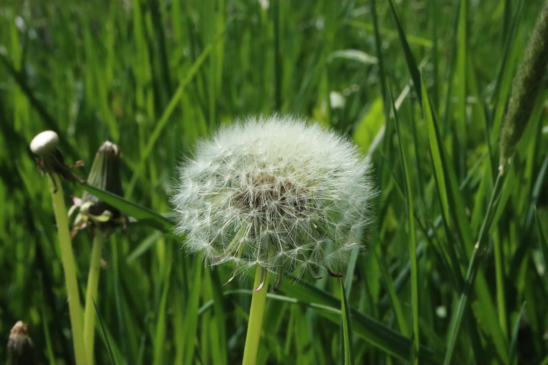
Of the two, the white dandelion puff and the green stem located at <500, 284>, the one nearest the camera is the white dandelion puff.
The real width of the white dandelion puff is roughly 1.9 inches.
The green grass blade located at <167, 115> appears at a camera distance of 11.2 inches.
